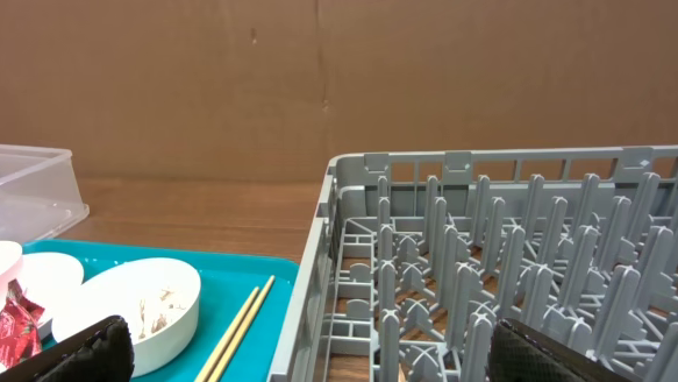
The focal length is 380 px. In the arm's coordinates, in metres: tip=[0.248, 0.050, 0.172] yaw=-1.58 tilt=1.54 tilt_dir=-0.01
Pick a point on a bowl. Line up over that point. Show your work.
Bowl: at (107, 297)
Where the gripper would land: below the image
Gap right in the image ≈ -0.205 m
Gap up in the image ≈ 0.207 m
Image right, in the arm's axes = (cos(yaw), sin(yaw)) = (cos(-1.58), sin(-1.58)) = (-0.009, -1.000)
Image up, in the arm's axes = (-sin(yaw), cos(yaw)) = (1.000, -0.009)
Move = gap right × image right + gap up × image up = -0.205 × (-0.009, -1.000) + 0.207 × (1.000, -0.009) = (0.209, 0.203) m
New position = tip + move = (0.248, 0.050) + (0.209, 0.203) = (0.457, 0.253) m
Length of the move = √(0.209² + 0.203²) = 0.291 m
Lined up before the move (within 0.02 m)? 0.291 ≥ 0.02, so no
